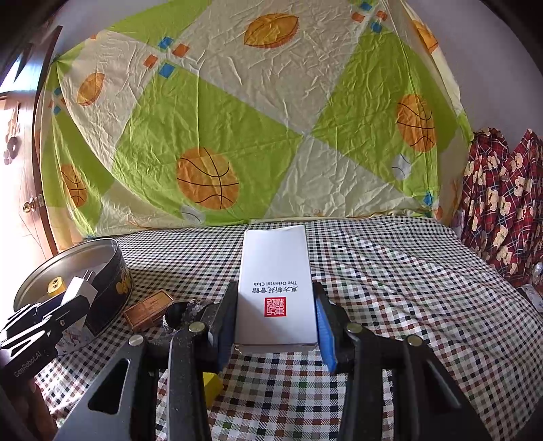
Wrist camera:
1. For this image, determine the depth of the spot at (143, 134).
about 16.0 inches
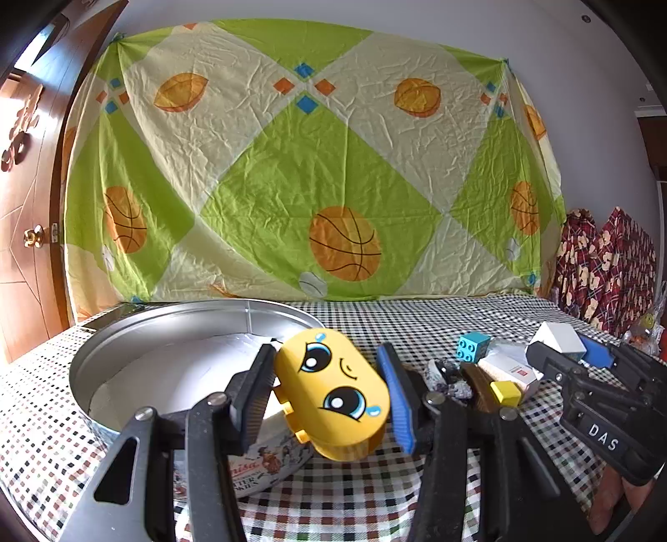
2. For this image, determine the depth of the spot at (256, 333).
about 13.6 inches
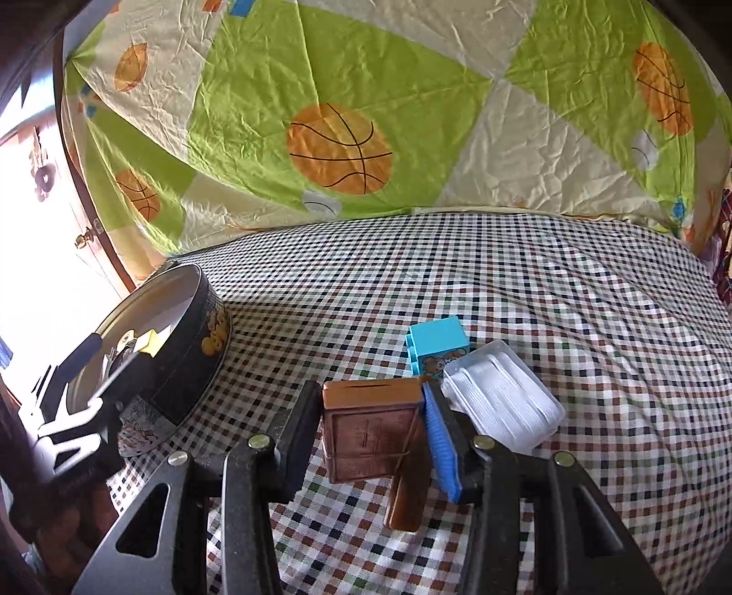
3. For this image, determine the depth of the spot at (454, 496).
about 2.5 inches
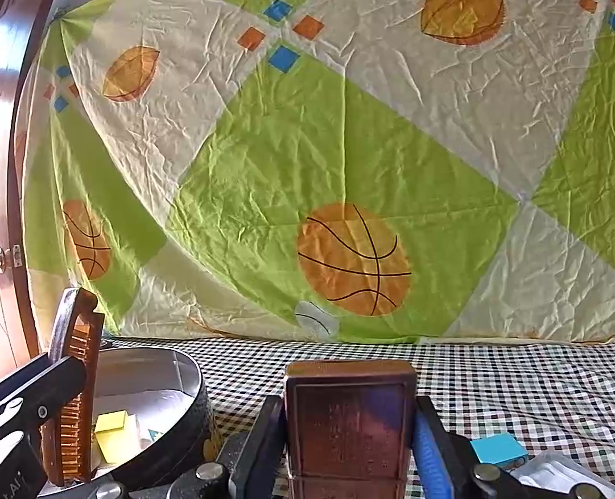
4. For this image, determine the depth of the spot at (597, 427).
about 8.2 inches
